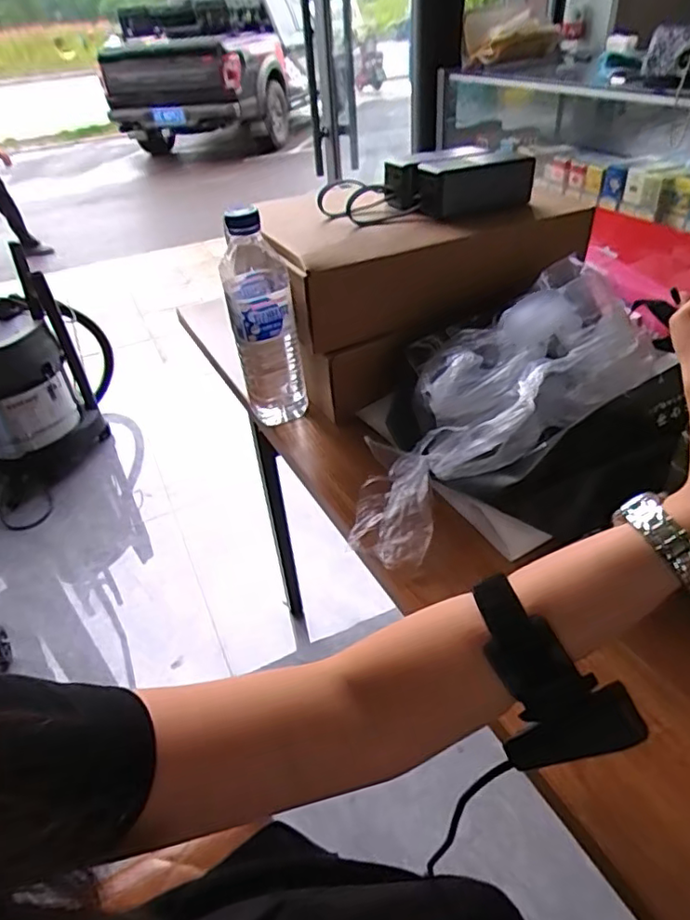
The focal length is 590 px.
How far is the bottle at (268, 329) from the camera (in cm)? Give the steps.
Edges: (238, 209), (285, 424)
Actual size ~ 23.2 cm
Size in the image = sqrt((285 - 238)**2 + (424 - 209)**2) = 220 px
Depth = focal length * actual size / size in the image = 590 * 23.2 / 220 = 62.2 cm
